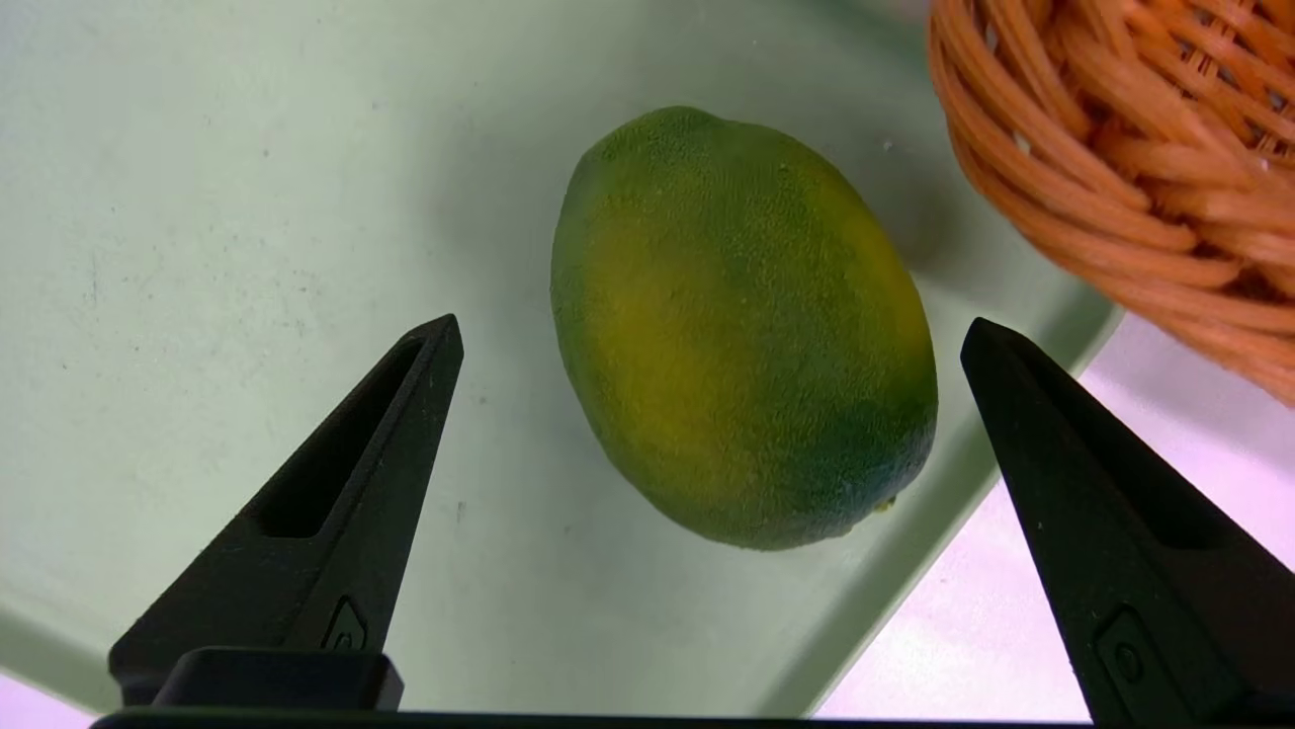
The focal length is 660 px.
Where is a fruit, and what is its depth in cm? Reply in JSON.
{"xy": [739, 324], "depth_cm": 9.9}
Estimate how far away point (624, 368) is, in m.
0.107
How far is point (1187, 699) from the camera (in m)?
0.070
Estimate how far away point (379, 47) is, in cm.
15.7
